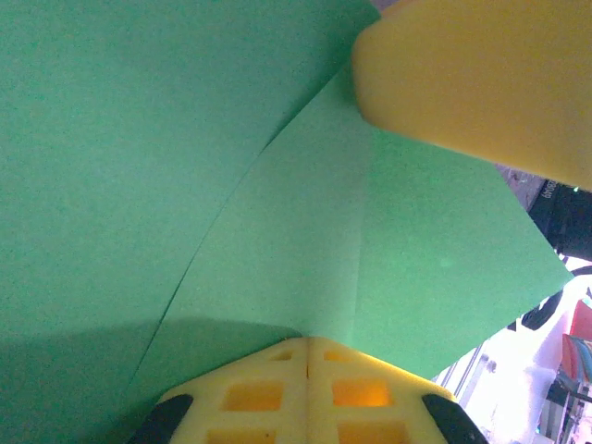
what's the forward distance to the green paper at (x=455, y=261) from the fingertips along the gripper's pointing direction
1.9 centimeters along the approach axis.
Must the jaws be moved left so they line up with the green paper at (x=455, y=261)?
no
